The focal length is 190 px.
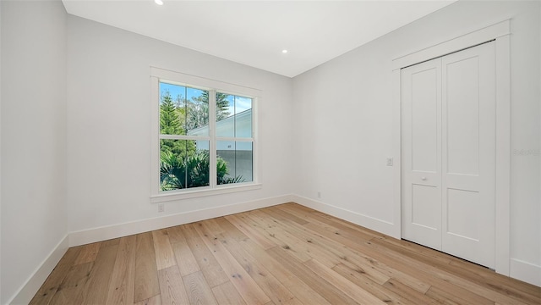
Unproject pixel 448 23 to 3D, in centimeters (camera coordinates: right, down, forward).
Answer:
(198, -143, 209)

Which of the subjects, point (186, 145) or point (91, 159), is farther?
point (186, 145)

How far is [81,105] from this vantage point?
2.31 metres

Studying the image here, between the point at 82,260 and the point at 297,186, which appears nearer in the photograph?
the point at 82,260

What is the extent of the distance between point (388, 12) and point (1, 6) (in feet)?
11.1

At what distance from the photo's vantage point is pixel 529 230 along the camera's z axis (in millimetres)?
1646

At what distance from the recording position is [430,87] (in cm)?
226

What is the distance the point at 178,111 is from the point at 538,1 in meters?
4.13

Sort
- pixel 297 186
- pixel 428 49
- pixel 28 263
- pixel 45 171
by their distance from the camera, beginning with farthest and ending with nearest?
pixel 297 186 → pixel 428 49 → pixel 45 171 → pixel 28 263

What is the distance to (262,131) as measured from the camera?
3832 mm

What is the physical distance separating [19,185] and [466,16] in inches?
170

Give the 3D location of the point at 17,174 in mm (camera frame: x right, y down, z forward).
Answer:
(-1854, 158, 1378)

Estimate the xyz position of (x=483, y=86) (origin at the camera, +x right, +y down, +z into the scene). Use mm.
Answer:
(2142, -660, 1896)

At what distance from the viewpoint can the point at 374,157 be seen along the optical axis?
279 centimetres

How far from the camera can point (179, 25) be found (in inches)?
97.6

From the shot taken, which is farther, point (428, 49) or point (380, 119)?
point (380, 119)

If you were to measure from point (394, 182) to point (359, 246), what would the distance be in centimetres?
97

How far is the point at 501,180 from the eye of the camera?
1780mm

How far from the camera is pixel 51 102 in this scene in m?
1.88

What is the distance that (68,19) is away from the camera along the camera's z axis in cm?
225

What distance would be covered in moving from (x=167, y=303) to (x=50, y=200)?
1570mm

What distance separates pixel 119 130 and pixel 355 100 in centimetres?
347

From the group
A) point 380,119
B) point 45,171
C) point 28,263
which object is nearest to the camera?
point 28,263
